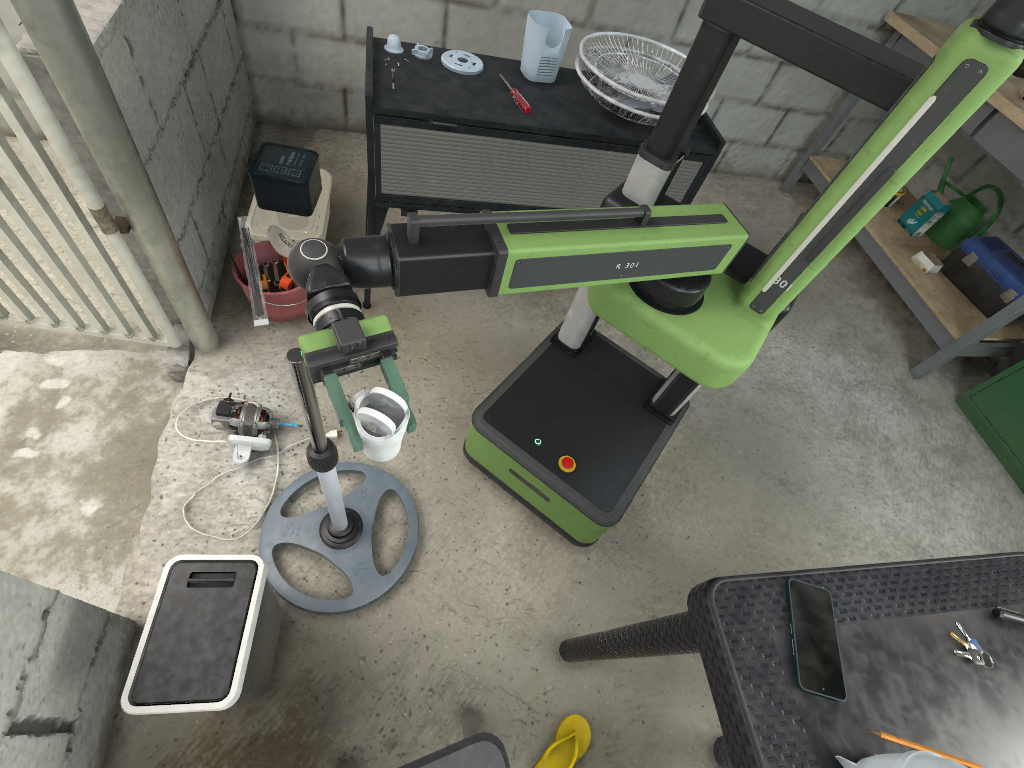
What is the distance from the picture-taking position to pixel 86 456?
4.651 ft

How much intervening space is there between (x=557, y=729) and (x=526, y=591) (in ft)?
1.06

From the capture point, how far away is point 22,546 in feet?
4.15

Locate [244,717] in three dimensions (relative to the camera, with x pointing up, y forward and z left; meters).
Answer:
(-0.747, 1.090, 0.599)

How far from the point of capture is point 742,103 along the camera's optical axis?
2.57 metres

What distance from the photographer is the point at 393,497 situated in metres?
1.43

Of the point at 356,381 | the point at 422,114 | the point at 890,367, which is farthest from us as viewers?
the point at 890,367

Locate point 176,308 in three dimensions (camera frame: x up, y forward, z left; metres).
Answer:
(0.218, 1.409, 0.971)

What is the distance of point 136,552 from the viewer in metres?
1.22

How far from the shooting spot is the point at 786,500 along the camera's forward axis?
5.614 ft

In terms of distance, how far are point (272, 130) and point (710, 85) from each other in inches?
83.35

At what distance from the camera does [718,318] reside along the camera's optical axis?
0.95 m

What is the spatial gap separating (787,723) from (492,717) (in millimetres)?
756

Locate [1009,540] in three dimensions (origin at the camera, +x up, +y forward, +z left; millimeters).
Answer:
(-584, 1816, -1856)

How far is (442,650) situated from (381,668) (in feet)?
0.50

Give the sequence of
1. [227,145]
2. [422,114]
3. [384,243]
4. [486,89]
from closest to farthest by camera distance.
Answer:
[384,243]
[422,114]
[486,89]
[227,145]

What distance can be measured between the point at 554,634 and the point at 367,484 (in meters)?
0.66

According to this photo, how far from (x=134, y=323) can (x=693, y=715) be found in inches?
87.71

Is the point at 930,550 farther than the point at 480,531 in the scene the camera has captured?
Yes

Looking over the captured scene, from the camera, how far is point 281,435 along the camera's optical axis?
57.80 inches

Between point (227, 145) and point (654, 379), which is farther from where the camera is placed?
point (227, 145)

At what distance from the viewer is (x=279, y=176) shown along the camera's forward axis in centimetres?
164.3

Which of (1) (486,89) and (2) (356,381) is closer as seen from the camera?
(1) (486,89)
